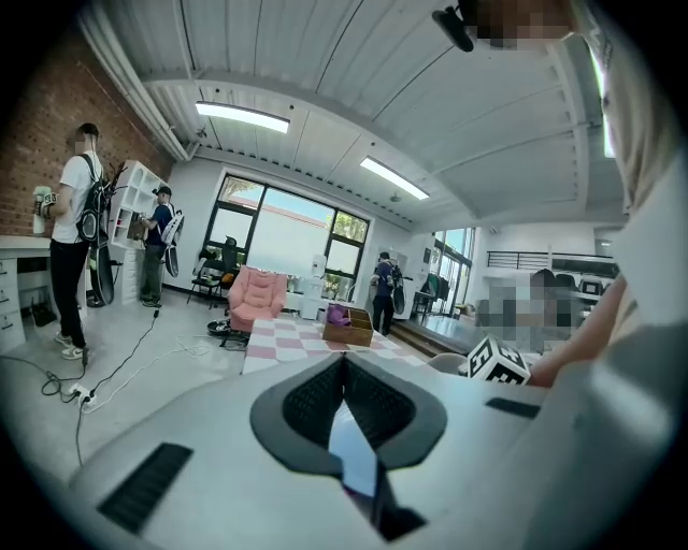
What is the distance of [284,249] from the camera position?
344.4 centimetres

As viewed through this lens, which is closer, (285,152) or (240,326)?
(240,326)

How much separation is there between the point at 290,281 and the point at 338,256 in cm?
129.5

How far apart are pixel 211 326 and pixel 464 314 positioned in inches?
277.27

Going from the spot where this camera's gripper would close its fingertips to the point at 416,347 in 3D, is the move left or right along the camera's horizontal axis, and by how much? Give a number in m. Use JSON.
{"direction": "right", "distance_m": 1.457}

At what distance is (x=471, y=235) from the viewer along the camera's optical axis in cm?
456.7

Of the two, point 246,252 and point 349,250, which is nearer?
point 246,252

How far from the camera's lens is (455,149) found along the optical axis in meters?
1.526

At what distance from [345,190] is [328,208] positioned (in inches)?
23.63

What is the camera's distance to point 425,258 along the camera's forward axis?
4.722 m

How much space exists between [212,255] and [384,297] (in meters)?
3.540

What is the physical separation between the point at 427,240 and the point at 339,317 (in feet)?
16.570

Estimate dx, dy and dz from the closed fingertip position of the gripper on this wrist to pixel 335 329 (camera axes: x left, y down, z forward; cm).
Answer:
(3.3, 15.7, 48.2)

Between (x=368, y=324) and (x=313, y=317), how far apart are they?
2.753m

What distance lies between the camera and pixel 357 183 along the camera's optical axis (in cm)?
304.7

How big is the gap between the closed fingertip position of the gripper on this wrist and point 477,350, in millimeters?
226

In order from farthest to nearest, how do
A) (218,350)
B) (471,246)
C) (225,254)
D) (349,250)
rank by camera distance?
(471,246), (349,250), (225,254), (218,350)

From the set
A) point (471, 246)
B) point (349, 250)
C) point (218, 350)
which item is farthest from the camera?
point (471, 246)

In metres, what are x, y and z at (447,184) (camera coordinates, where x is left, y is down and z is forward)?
(-1.674, -1.431, 2.111)

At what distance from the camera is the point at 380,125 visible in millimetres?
1530

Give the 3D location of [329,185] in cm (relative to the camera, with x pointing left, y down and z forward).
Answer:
(28.6, -195.9, 329.5)

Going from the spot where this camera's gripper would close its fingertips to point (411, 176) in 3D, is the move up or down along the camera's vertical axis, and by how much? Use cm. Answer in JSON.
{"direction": "up", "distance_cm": 171.4}

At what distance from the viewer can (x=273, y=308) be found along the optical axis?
1.728 metres

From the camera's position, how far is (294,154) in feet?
7.969

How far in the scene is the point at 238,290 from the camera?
1.692 metres

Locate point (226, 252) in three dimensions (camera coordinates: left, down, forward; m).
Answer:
(1.935, -0.349, 2.346)

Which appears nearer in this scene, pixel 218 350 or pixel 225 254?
pixel 218 350
